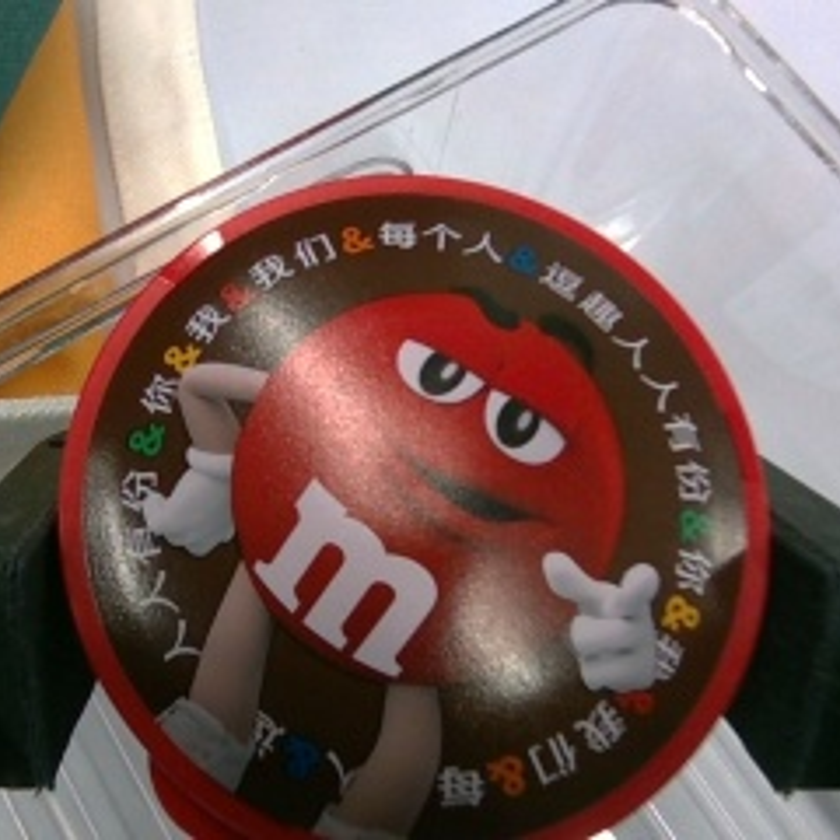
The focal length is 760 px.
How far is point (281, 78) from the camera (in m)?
0.173
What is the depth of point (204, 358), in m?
0.062
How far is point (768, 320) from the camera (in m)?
0.157
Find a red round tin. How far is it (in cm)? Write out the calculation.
Location: (414, 498)
Edges: (64, 505), (764, 505)
Apparent size = 764 - 64 = 700 px
Physical size ≈ 5.5 cm
Depth = focal length × physical size / apparent size = 760 × 5.5 / 700 = 6.0 cm
